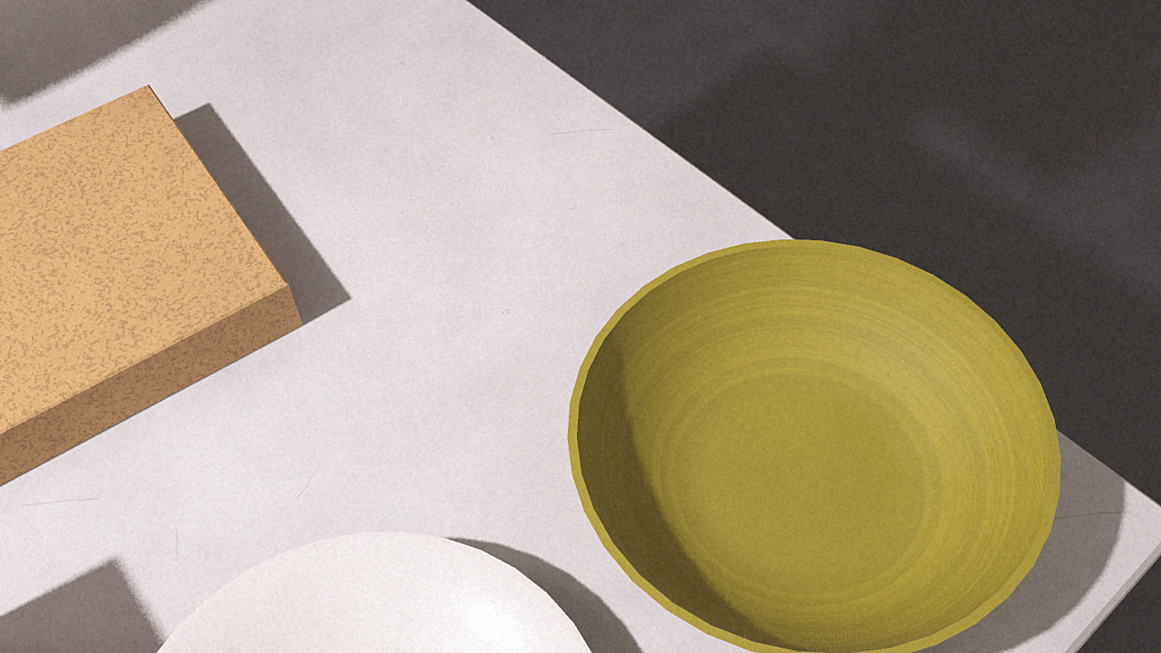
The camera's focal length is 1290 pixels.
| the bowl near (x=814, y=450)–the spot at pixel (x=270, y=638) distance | 18.9 centimetres |
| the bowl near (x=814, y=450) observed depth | 44.1 centimetres |
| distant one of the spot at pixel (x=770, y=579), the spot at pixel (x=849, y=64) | the spot at pixel (x=849, y=64) |
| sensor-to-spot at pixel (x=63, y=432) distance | 44.6 centimetres |
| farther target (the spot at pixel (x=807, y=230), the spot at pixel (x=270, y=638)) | the spot at pixel (x=807, y=230) |
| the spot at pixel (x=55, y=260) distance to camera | 46.9 centimetres |
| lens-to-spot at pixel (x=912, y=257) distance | 151.8 centimetres |
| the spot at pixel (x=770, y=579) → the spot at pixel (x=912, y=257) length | 116.4 centimetres |
